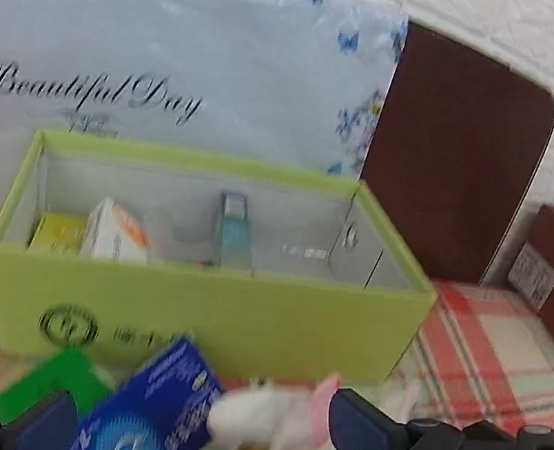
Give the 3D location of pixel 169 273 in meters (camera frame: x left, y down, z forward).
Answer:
(0.058, 0.026, 0.269)

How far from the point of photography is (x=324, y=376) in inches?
13.78

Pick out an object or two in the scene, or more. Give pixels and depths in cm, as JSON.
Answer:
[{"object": "lime-green cardboard box", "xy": [209, 315], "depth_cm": 29.2}]

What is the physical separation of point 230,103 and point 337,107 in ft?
0.297

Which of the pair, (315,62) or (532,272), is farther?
(532,272)

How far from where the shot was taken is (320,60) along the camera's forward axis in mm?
396

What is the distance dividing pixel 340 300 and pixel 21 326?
7.56 inches

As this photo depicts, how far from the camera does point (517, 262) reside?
1.901 feet

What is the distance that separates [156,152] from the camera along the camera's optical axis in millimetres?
395

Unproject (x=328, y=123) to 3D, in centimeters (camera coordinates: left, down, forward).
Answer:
(-4.4, -8.5, 42.6)

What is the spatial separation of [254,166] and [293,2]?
0.138 meters

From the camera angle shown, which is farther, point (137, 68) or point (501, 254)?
point (501, 254)

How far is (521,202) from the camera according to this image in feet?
1.730

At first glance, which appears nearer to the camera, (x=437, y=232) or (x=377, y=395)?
(x=377, y=395)

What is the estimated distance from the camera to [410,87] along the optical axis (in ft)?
1.407

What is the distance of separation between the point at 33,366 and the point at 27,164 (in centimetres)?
13.7

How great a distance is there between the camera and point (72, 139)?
37.4cm

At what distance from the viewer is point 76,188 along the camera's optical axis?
39.3 centimetres
